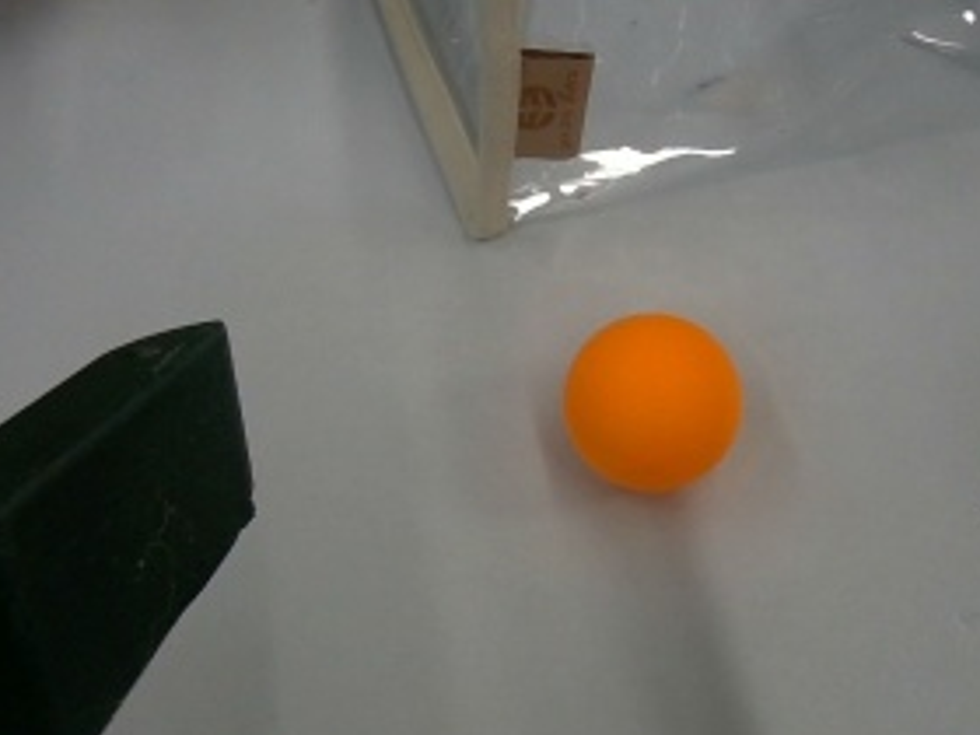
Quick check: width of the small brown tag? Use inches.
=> 0.6 inches.
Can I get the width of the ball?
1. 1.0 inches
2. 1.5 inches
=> 2
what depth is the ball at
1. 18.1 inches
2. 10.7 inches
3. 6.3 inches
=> 3
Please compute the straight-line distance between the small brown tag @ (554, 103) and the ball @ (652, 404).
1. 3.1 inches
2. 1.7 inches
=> 1
